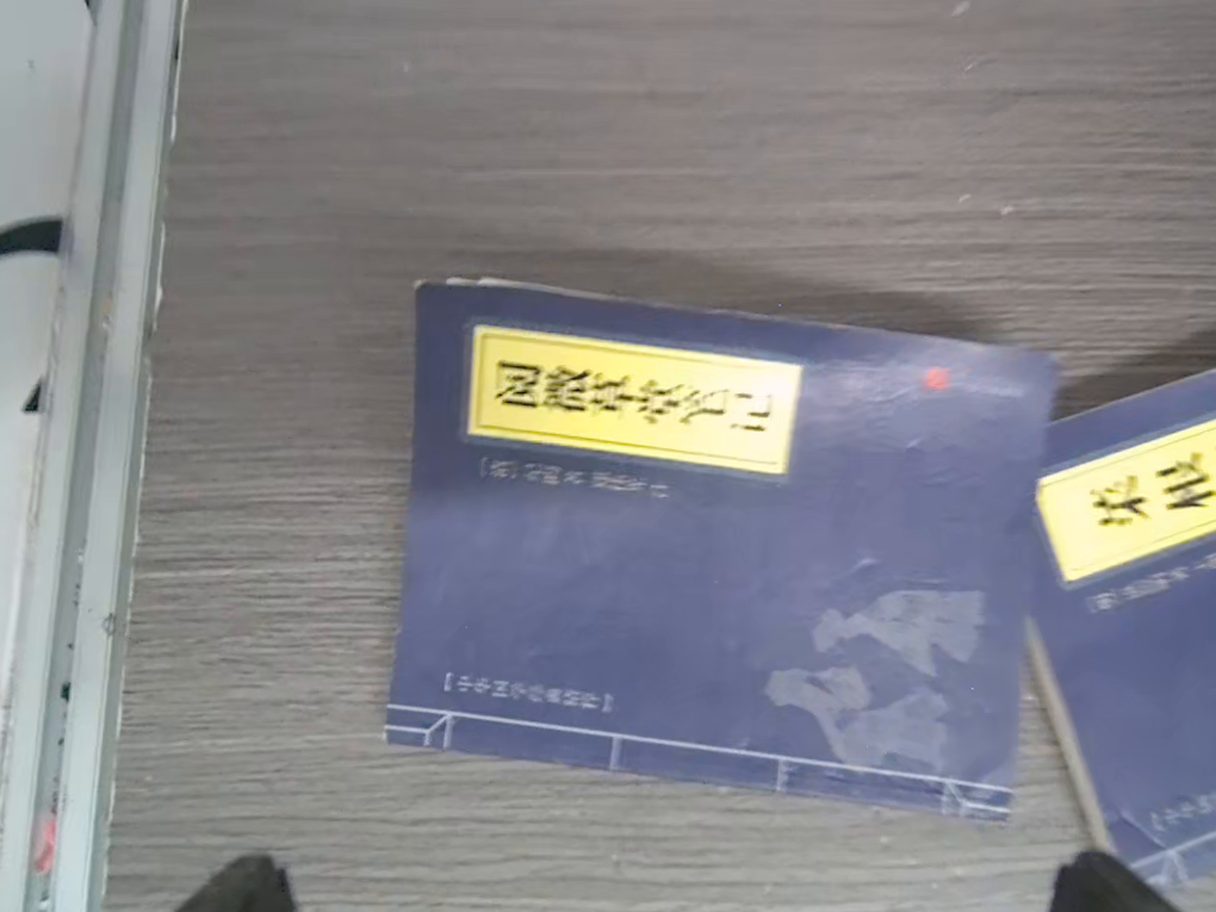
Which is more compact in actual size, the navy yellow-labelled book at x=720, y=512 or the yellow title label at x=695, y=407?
the yellow title label
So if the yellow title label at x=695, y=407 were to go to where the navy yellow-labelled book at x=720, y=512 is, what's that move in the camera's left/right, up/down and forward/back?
right: 0.3 in / down: 1.1 in / forward: 0.2 in
